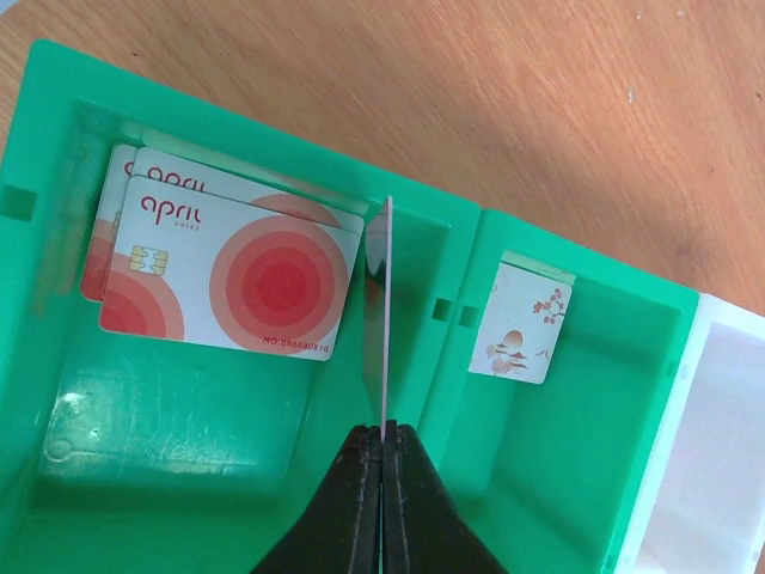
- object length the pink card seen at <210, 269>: 3.3 inches
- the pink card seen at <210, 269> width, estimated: 2.1 inches
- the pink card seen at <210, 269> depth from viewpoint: 6.7 inches
